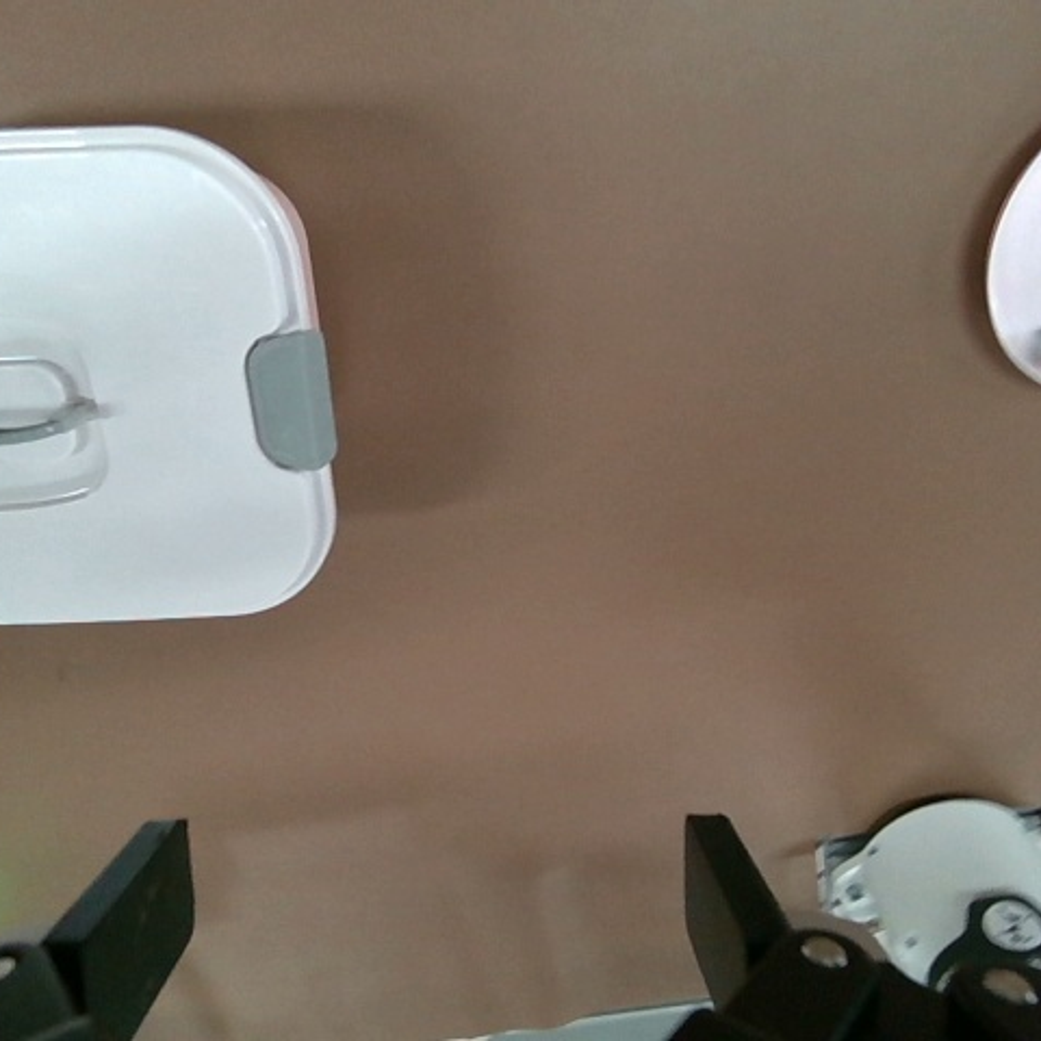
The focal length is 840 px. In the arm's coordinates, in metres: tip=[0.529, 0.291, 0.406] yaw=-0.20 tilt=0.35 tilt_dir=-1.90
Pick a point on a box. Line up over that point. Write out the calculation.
Box: pixel (44, 369)
Spot straight below the gripper: (497, 328)
Error right in the image ~ -0.205 m
Error up in the image ~ 0.020 m (measured in the arm's xy plane; from this camera angle, the point appears below the landing spot)
Image right, in the arm's axes = (cos(yaw), sin(yaw)) = (cos(-0.20), sin(-0.20)) = (0.980, -0.199)
Image up, in the arm's axes = (-sin(yaw), cos(yaw)) = (0.199, 0.980)
Move = error right * image right + error up * image up = -0.205 * (0.980, -0.199) + 0.020 * (0.199, 0.980) = (-0.197, 0.060) m
Target = tip + move = (0.529, 0.291) + (-0.197, 0.060) = (0.332, 0.351) m
Distance to move = sqrt((-0.197)**2 + 0.060**2) = 0.206 m
Lined up before the move (within 0.02 m)? 0.206 >= 0.02, so no
